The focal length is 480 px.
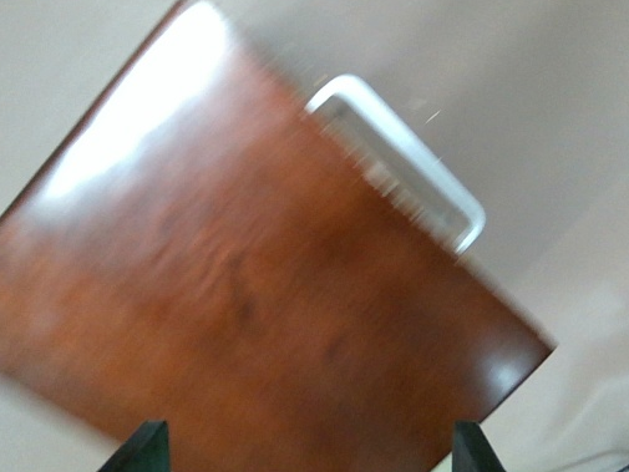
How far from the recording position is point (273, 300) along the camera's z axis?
315 millimetres

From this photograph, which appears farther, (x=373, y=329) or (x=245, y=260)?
(x=373, y=329)

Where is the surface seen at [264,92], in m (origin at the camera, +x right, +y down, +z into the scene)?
(-0.028, -0.082, 0.281)

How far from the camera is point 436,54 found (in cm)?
48.9

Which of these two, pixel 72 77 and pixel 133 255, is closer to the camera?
pixel 133 255

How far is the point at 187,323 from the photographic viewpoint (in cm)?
31.3

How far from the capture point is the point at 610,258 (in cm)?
57.2

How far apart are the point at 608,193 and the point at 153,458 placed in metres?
0.579

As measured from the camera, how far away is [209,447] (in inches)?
13.37

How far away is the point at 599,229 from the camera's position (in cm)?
56.0

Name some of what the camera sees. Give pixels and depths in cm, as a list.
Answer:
- box (250,306): 31.5 cm
- handle (402,165): 37.2 cm

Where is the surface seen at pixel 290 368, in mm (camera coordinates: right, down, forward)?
(-16, 91, 330)

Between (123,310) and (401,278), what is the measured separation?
0.588 feet

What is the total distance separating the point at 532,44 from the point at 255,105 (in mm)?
360

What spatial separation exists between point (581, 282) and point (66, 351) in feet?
1.818

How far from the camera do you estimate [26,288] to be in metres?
0.298

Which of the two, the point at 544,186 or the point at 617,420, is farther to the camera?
the point at 617,420

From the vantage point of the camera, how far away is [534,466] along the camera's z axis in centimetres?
64.5
